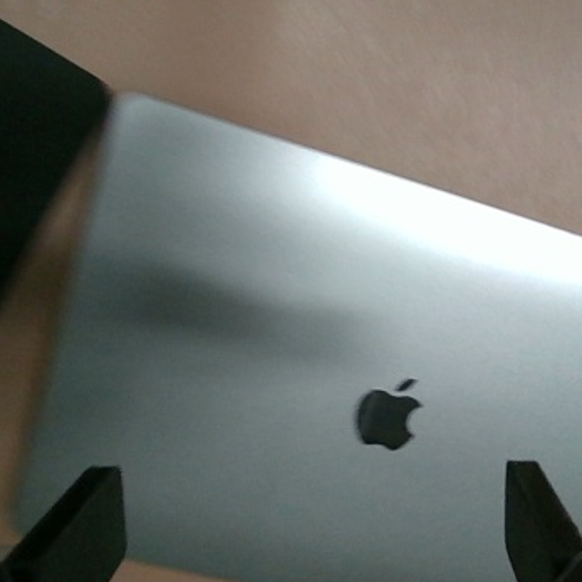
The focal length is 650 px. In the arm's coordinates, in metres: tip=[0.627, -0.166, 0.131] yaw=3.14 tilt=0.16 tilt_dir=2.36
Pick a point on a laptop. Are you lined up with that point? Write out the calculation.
Laptop: pixel (314, 348)
Going straight down, the gripper lands at: (302, 309)
Gap right in the image: about 0.004 m
Gap up in the image: about -0.019 m
Image right, in the arm's axes = (cos(yaw), sin(yaw)) = (cos(3.14), sin(3.14)) = (-1.000, 0.002)
Image up, in the arm's axes = (-sin(yaw), cos(yaw)) = (-0.002, -1.000)
Move = gap right * image right + gap up * image up = 0.004 * (-1.000, 0.002) + (-0.019) * (-0.002, -1.000) = (-0.004, 0.019) m
Goal = tip + move = (0.627, -0.166) + (-0.004, 0.019) = (0.623, -0.147) m
Distance to move = sqrt((-0.004)^2 + 0.019^2) = 0.019 m
Lined up (within 0.02 m)? 0.019 < 0.02, so yes
